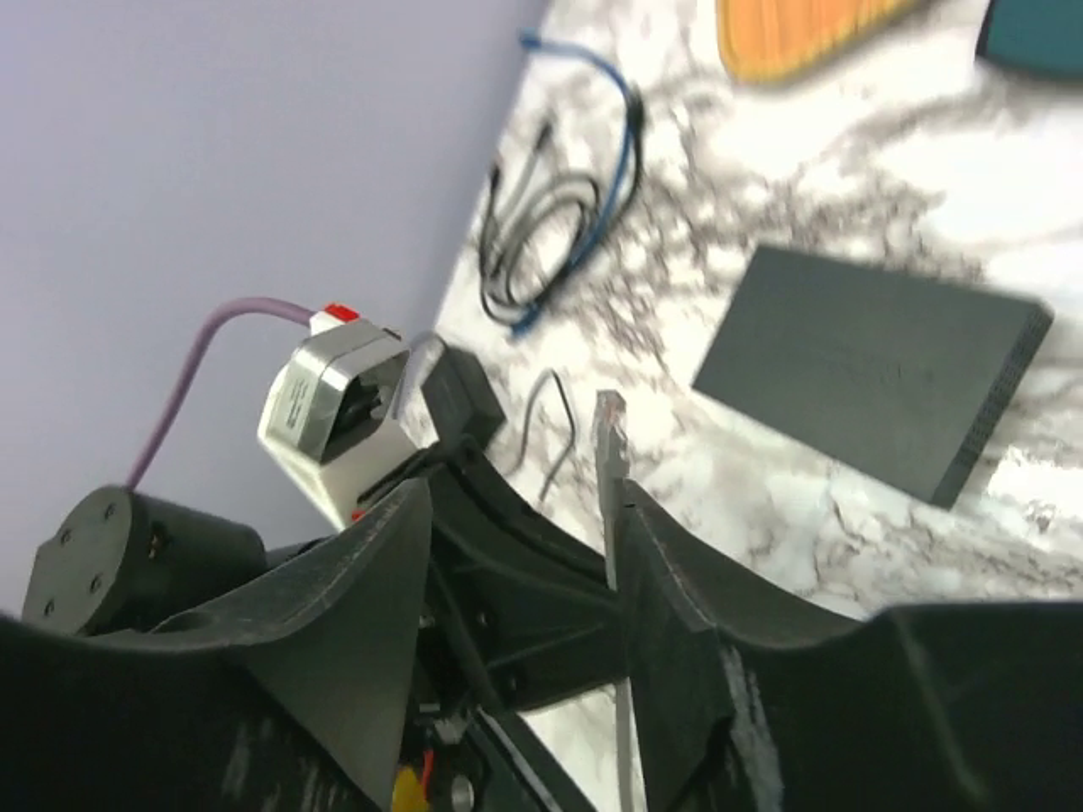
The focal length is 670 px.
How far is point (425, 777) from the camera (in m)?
0.558
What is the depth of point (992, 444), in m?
0.302
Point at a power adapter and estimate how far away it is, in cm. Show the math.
Position in the image: (457, 389)
Endpoints: (430, 413), (490, 386)
Span in the image = √((490 - 430)² + (413 - 386)²) = 66 px
Physical span ≈ 6.5 cm
Distance from the camera = focal length × physical span / span in the image = 670 × 6.5 / 66 = 66.0 cm
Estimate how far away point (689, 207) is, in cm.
48.8
